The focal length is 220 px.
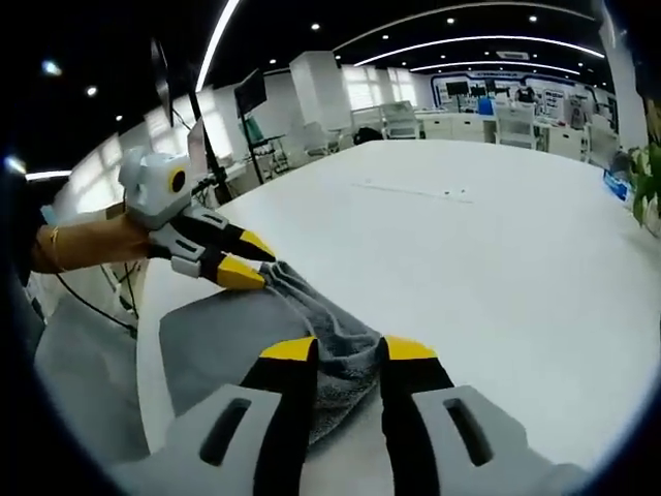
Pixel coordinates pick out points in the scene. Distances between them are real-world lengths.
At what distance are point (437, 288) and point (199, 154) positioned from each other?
96.0 cm

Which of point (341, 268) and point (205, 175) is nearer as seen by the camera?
point (341, 268)

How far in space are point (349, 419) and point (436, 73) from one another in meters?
8.22

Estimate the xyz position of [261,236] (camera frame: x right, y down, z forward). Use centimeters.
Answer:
(-15.8, -0.9, 40.9)

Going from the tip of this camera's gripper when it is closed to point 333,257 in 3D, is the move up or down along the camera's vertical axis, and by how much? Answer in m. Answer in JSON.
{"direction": "up", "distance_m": 0.032}

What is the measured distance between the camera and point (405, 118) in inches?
96.14

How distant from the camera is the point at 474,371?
0.399 feet

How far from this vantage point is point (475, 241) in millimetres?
246

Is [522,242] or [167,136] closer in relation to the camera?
[522,242]

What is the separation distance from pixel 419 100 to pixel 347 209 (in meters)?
7.60

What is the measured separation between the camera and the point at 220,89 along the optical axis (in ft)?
11.15

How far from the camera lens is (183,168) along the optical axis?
0.17 metres

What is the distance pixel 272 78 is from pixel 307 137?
2373mm

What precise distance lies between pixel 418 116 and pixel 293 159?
6.492 ft

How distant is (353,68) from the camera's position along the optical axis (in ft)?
15.12

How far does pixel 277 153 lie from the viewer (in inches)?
90.15

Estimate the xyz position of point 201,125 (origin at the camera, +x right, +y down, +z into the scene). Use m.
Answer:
(-0.550, -0.452, 0.637)

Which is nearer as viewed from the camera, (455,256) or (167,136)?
(455,256)

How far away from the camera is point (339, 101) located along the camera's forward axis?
12.990 feet

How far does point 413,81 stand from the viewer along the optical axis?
5738 mm

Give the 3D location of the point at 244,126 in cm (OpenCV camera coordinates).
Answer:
(-89.8, -104.6, 166.0)

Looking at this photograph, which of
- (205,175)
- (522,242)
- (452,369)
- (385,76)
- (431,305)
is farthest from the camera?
(385,76)

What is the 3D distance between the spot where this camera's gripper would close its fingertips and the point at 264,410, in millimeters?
87

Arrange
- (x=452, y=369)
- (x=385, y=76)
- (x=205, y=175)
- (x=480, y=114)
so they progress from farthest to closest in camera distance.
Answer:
(x=385, y=76)
(x=480, y=114)
(x=205, y=175)
(x=452, y=369)

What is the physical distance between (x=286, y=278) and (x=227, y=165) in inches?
122.12

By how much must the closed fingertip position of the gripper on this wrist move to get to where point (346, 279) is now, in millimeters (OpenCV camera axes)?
(-6, -10, 122)

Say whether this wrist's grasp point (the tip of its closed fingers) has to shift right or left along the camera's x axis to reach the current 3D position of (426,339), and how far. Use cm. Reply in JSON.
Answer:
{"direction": "right", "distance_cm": 5.9}
